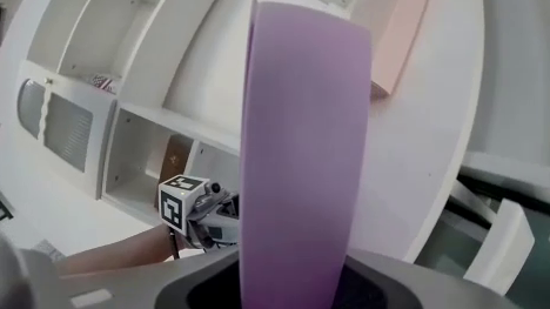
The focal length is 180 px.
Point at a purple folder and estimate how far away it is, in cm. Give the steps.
Position in the image: (300, 215)
Endpoints: (240, 207), (352, 215)
Apparent span = sqrt((352 - 240)^2 + (215 - 207)^2) = 112 px
True span: about 4.7 cm
Distance from the camera = focal length * true span / apparent span = 180 * 4.7 / 112 = 7.6 cm
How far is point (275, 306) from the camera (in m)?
0.07
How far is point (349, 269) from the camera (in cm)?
7.4
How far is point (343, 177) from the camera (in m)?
0.07
